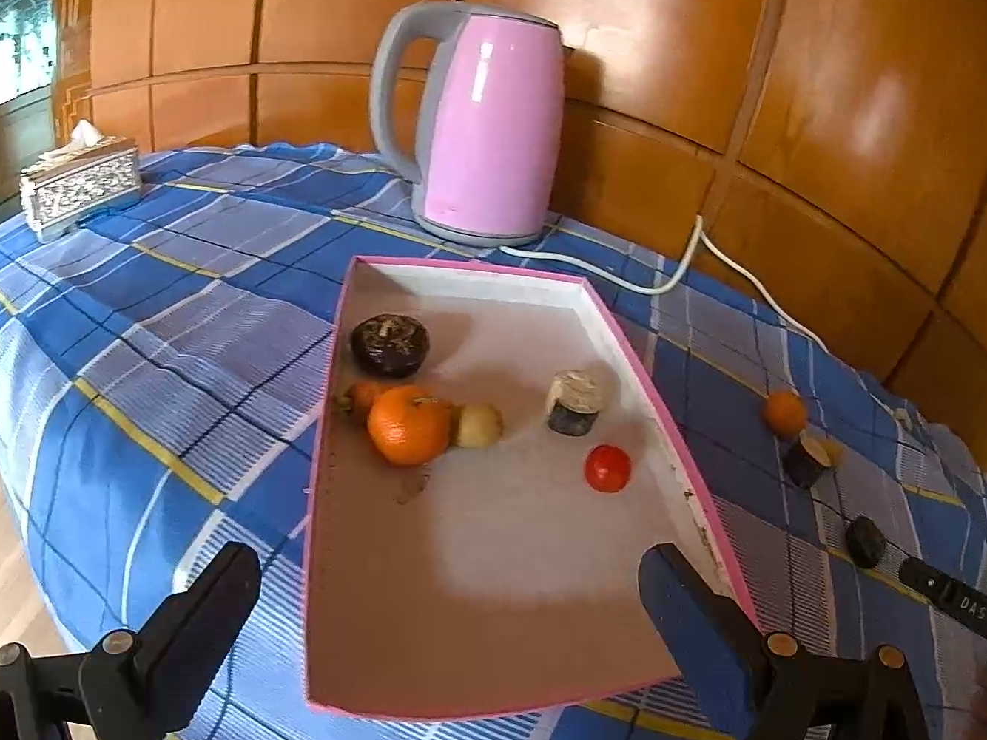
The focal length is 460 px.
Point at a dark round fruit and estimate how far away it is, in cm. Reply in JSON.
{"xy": [388, 344], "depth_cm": 25.5}
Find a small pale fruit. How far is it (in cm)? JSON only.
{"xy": [479, 421], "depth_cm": 22.1}
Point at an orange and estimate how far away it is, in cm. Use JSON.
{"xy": [408, 424], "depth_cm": 20.1}
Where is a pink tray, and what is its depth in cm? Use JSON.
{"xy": [482, 594], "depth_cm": 18.0}
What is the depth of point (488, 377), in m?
0.28
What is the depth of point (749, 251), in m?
0.46
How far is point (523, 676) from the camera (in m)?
0.16
